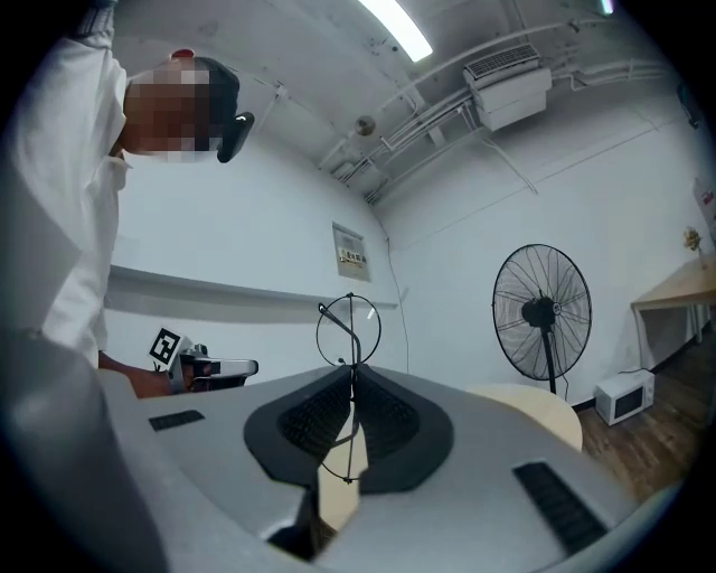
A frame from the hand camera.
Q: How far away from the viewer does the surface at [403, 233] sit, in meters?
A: 2.12 m
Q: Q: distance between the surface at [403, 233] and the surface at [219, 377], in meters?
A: 2.23 m
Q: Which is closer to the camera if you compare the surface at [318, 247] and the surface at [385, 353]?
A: the surface at [318, 247]
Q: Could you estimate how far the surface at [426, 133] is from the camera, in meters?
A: 1.66 m
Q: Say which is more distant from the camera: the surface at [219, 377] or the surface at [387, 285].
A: the surface at [387, 285]
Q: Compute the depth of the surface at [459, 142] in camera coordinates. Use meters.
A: 1.59 m
